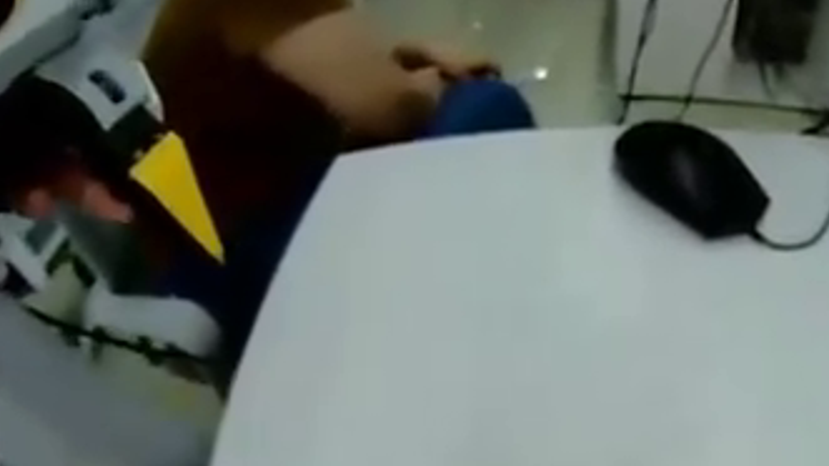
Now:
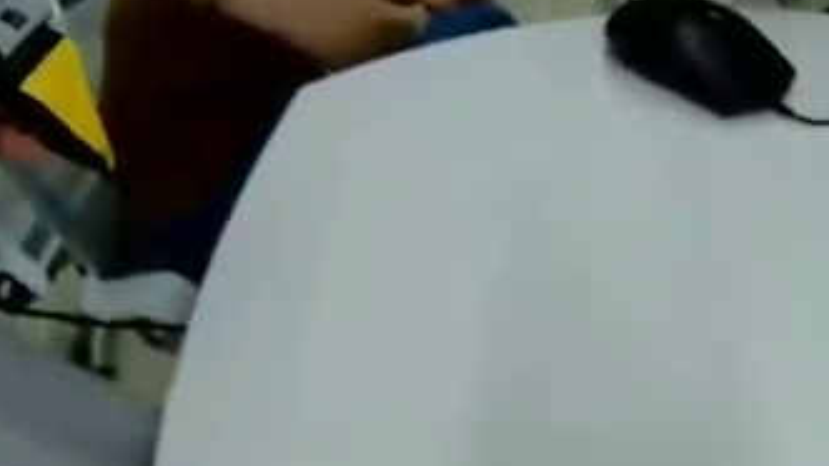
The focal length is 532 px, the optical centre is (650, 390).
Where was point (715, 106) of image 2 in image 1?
[700, 228]
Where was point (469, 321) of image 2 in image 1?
[494, 402]
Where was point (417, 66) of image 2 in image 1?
[443, 154]
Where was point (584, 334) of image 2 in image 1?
[586, 420]
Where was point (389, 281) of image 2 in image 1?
[425, 359]
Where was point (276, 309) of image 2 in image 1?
[321, 368]
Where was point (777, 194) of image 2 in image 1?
[744, 311]
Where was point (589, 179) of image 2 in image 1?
[593, 288]
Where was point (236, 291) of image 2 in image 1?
[279, 339]
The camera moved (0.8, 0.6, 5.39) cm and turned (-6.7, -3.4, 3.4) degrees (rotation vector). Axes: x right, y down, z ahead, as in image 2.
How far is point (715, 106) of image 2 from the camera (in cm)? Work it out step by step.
Same point in image 1: (700, 228)
Lens distortion: too large to triangulate
Depth by eye ~ 22.3 cm
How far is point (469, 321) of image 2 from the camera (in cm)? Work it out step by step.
Same point in image 1: (494, 402)
Lens distortion: too large to triangulate
Depth by eye ~ 18.1 cm
